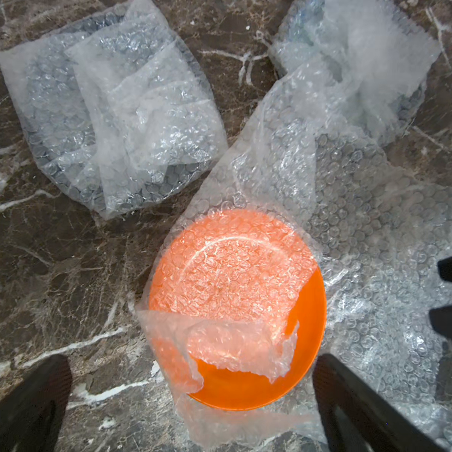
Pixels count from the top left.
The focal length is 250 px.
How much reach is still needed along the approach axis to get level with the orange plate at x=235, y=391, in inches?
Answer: 2.5 inches or so.
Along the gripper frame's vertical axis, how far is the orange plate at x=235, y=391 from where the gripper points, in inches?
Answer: Move the gripper 4.6 inches down.
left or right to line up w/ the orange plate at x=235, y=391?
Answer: Right, I think.
